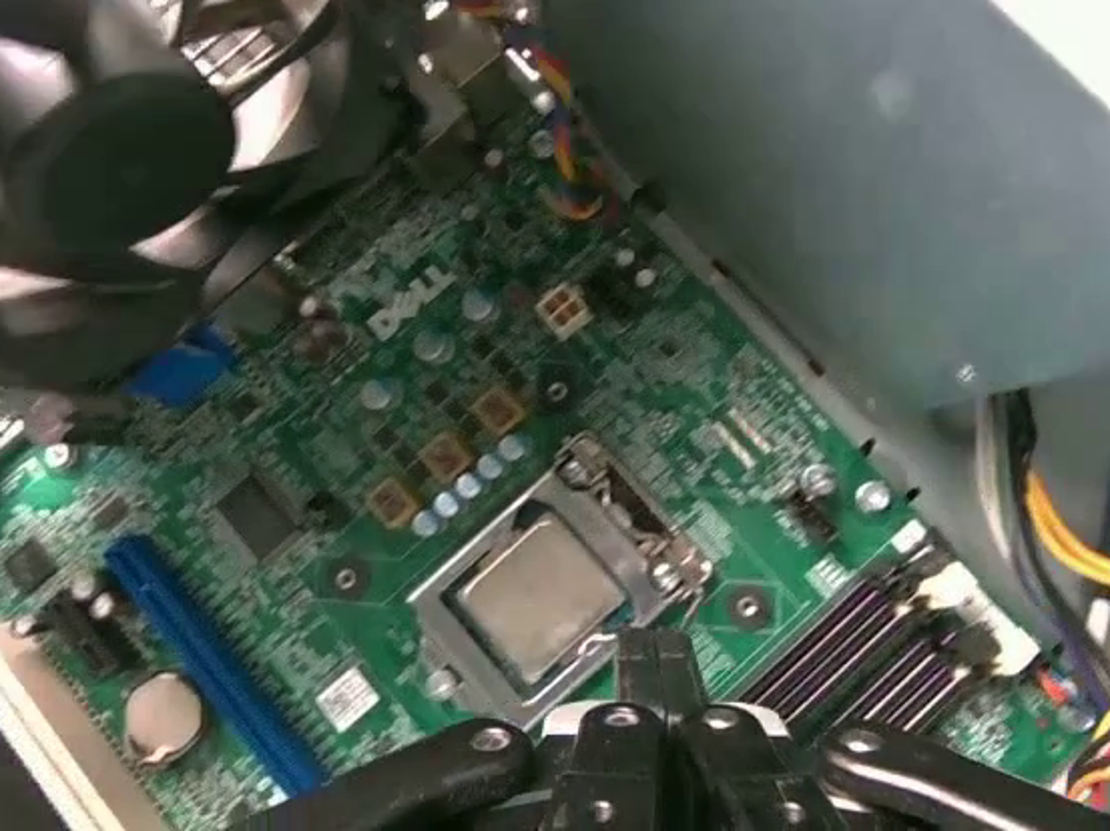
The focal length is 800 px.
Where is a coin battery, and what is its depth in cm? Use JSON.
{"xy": [157, 713], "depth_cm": 20.3}
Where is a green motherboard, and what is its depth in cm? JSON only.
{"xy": [462, 370], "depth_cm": 21.8}
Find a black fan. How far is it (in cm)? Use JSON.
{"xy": [103, 129], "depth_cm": 11.5}
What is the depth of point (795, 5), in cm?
10.5
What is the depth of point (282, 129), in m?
0.16
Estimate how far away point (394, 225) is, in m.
0.22
